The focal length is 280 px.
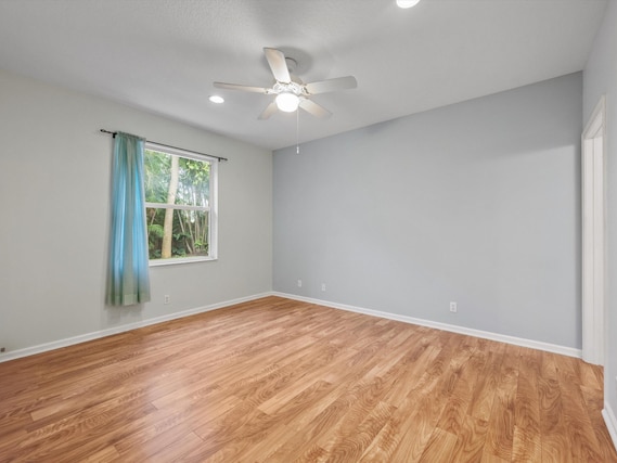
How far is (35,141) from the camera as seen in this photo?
116 inches

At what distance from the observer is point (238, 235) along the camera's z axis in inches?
198

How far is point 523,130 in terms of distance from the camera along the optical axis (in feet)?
10.1

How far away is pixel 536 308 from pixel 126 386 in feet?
13.0

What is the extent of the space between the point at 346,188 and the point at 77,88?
3.55 meters

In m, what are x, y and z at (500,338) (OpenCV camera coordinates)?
(2.17, 1.21, 3.18)

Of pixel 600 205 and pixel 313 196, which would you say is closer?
pixel 600 205

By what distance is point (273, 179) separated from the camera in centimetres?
560

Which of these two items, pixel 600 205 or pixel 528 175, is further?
pixel 528 175

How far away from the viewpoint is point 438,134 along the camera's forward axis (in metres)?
3.64

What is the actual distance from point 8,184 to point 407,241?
4472mm

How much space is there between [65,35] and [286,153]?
3452mm

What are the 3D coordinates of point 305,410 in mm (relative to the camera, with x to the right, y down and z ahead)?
(-21, 1248, 1980)

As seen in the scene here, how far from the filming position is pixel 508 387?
2242 millimetres

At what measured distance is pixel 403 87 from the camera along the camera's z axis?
3.10 metres

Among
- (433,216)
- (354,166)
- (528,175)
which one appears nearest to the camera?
(528,175)

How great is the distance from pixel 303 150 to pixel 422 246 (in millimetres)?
2685

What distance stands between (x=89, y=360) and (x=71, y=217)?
5.11 ft

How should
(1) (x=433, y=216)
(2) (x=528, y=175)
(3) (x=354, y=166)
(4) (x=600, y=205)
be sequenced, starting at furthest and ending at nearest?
1. (3) (x=354, y=166)
2. (1) (x=433, y=216)
3. (2) (x=528, y=175)
4. (4) (x=600, y=205)

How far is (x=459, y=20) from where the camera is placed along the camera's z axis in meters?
2.10

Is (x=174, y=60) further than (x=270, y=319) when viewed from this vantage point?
No

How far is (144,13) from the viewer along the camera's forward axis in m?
2.06

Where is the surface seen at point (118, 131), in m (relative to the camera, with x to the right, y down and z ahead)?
(-2.33, -1.23, 3.51)
